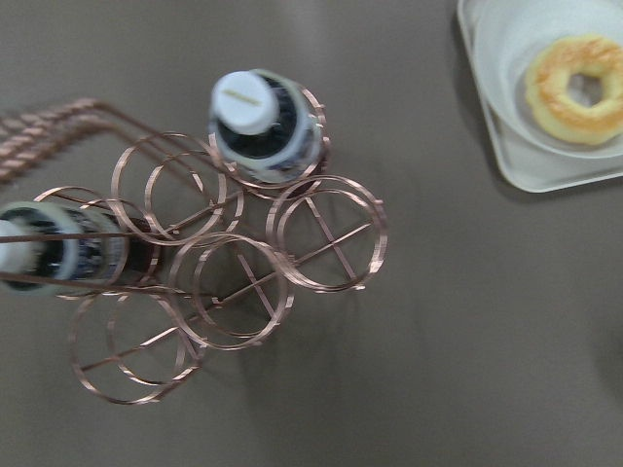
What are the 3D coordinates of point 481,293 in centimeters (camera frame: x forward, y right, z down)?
(41.5, 15.5, 5.2)

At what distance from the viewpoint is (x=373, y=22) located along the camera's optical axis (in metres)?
0.472

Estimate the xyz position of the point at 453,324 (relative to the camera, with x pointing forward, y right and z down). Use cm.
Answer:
(41.3, 12.9, 8.1)

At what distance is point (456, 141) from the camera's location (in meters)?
0.440

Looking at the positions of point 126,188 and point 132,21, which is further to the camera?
point 132,21

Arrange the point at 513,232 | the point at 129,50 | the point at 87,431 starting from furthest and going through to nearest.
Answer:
the point at 129,50
the point at 87,431
the point at 513,232

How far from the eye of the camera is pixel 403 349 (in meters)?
0.415

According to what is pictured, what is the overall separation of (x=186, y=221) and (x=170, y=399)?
0.572 feet

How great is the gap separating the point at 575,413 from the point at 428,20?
1.312 feet

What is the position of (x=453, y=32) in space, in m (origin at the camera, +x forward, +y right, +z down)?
(0.461, 0.144, -0.208)

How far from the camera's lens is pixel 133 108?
19.32 inches

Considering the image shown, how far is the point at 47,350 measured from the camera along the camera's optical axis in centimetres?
45.8

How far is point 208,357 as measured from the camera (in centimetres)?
43.6

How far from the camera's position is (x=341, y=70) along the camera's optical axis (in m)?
0.467

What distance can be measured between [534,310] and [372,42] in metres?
0.308

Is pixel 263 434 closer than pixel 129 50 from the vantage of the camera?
Yes

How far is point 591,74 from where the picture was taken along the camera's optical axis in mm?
426

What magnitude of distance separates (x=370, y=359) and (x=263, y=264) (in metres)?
0.136

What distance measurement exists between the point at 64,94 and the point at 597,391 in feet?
2.002

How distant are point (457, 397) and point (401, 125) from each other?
10.28 inches

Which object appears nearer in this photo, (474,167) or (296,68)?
(474,167)

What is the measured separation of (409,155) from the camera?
17.44 inches

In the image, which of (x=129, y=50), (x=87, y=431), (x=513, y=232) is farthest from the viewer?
(x=129, y=50)
